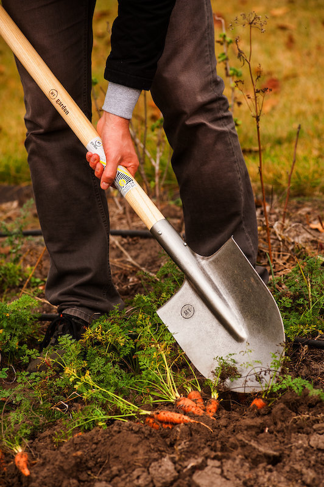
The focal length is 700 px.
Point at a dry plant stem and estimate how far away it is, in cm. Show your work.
Pixel: (259, 137)
Opposite edges: (250, 24), (271, 262)
Span in the image = √((271 − 250)² + (262 − 24)²) = 239 px
Real span ≈ 55.6 cm
Depth = focal length × real span / span in the image = 700 × 55.6 / 239 = 162.8 cm
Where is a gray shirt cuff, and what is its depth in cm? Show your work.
Pixel: (120, 100)
Opposite edges: (105, 99), (136, 100)
Span in the image = √((136 − 105)² + (100 − 99)²) = 31 px
Real span ≈ 6.1 cm
Depth = focal length × real span / span in the image = 700 × 6.1 / 31 = 137.7 cm
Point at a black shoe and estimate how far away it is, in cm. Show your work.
Pixel: (53, 340)
Opposite edges: (30, 371), (75, 317)
Span in the image = √((75 − 30)² + (371 − 317)²) = 70 px
Real span ≈ 15.2 cm
Depth = focal length × real span / span in the image = 700 × 15.2 / 70 = 152.0 cm
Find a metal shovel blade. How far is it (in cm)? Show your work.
Pixel: (221, 337)
Opposite edges: (204, 257), (254, 389)
Span in the image = √((254 − 204)² + (389 − 257)²) = 141 px
Real span ≈ 27.4 cm
Depth = focal length × real span / span in the image = 700 × 27.4 / 141 = 136.0 cm
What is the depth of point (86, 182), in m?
1.559
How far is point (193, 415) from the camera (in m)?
1.224
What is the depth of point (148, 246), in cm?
203.6
